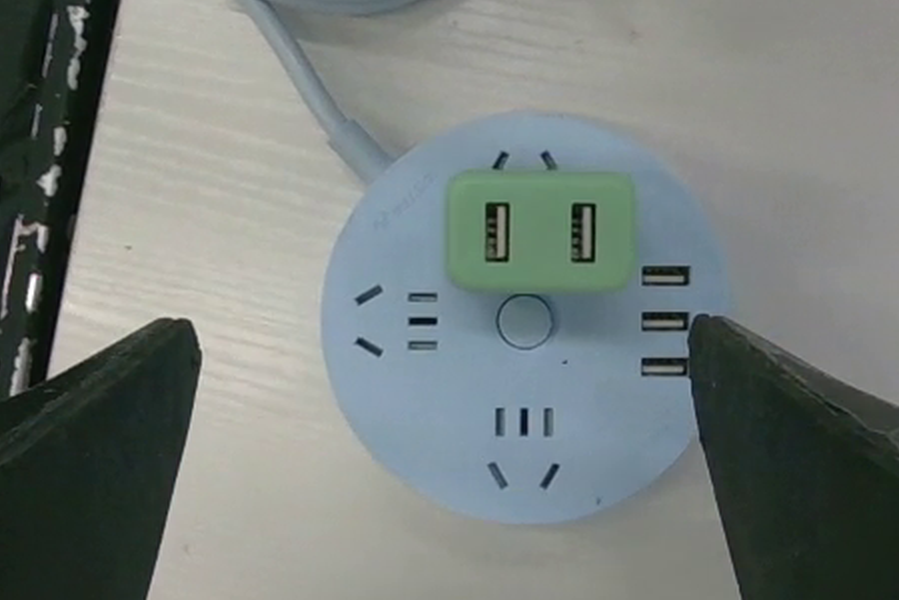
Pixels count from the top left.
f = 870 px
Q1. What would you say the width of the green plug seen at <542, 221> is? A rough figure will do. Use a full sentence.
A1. From the image, the width of the green plug seen at <542, 221> is estimated at 25 mm.

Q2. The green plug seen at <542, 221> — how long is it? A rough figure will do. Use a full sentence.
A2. In the real world, the longest dimension of the green plug seen at <542, 221> is about 38 mm.

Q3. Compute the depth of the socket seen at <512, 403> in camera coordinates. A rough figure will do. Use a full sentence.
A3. The socket seen at <512, 403> lies at roughly 225 mm from the camera.

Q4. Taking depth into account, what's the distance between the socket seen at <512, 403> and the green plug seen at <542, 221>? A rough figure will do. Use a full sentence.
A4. The green plug seen at <542, 221> lies at a distance from the socket seen at <512, 403> of about 66 mm.

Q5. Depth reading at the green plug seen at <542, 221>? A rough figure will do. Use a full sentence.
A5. From the viewpoint of this photo, the green plug seen at <542, 221> is 179 mm away.

